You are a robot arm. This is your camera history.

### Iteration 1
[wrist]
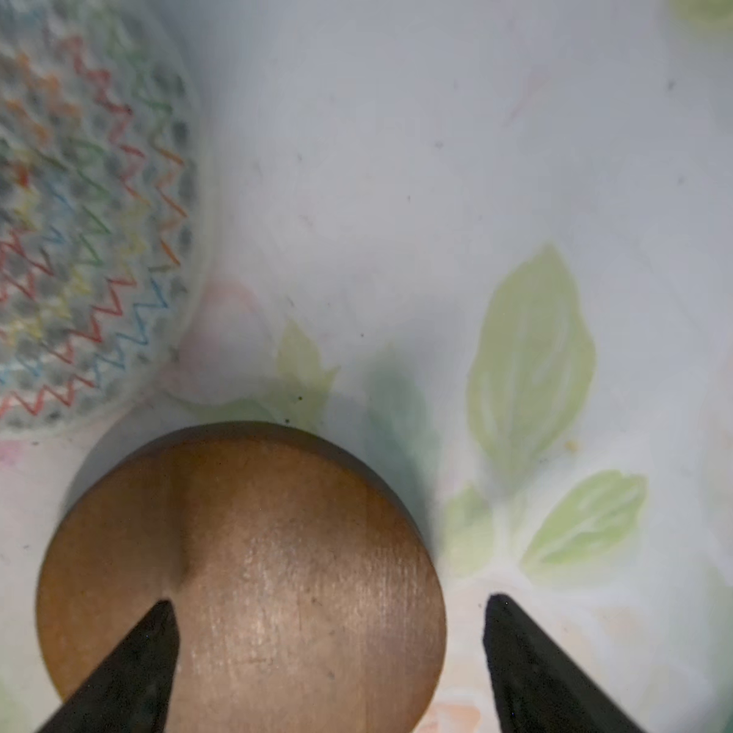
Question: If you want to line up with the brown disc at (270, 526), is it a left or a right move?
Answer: left

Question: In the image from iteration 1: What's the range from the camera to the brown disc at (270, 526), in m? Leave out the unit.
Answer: 0.100


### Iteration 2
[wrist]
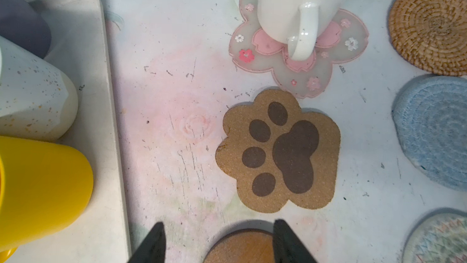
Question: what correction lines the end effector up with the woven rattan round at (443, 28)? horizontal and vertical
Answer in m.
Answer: 0.253 to the right, 0.057 up


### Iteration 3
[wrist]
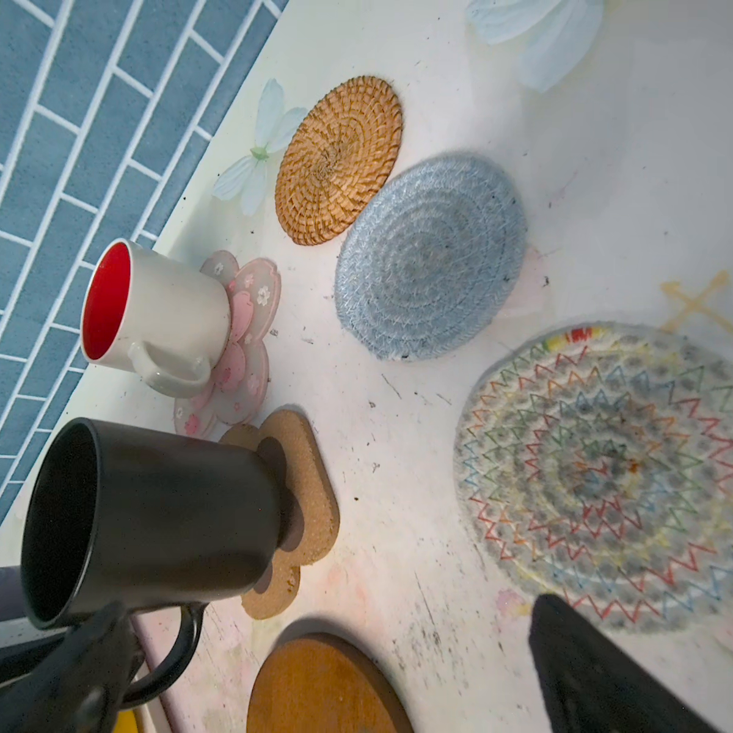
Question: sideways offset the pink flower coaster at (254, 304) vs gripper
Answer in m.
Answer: 0.054 to the left

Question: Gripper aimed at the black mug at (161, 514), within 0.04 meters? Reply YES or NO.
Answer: NO.

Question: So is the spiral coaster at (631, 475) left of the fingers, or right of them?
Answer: right

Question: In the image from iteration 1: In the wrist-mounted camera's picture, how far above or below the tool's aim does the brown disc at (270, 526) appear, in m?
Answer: 0.013 up

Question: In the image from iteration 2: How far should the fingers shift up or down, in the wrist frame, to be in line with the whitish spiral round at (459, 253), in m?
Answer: 0.101 down

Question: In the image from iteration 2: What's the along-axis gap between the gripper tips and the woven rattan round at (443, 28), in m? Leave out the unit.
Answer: 0.188

